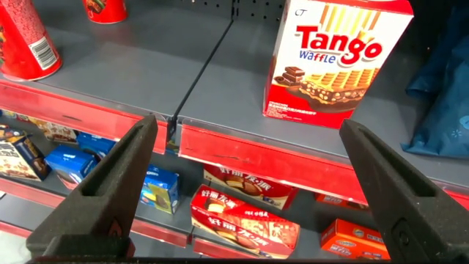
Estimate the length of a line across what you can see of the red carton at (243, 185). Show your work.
Real span ~ 25.2 cm
Endpoints: (203, 174), (292, 199)
Apparent span = sqrt((292 - 203)**2 + (199 - 174)**2) = 92 px
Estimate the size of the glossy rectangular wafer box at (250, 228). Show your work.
Real span ~ 23.7 cm
Endpoints: (191, 203), (294, 247)
Apparent span = sqrt((294 - 191)**2 + (247 - 203)**2) = 112 px
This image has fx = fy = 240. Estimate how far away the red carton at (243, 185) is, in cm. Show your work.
Distance = focal length * real span / apparent span = 240 * 25.2 / 92 = 65.7 cm
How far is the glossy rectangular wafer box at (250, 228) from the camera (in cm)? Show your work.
Distance = focal length * real span / apparent span = 240 * 23.7 / 112 = 50.8 cm
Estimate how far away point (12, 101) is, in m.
0.317
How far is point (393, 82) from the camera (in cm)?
37.7
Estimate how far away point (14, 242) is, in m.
1.004
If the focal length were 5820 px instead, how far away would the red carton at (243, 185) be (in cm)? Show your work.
Distance = focal length * real span / apparent span = 5820 * 25.2 / 92 = 1594.2 cm
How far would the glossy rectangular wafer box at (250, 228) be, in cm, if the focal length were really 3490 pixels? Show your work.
Distance = focal length * real span / apparent span = 3490 * 23.7 / 112 = 738.5 cm
